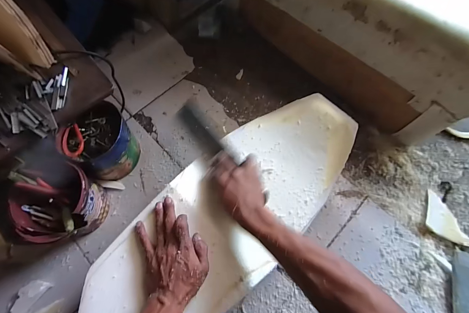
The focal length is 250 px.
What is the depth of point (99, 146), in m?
0.535
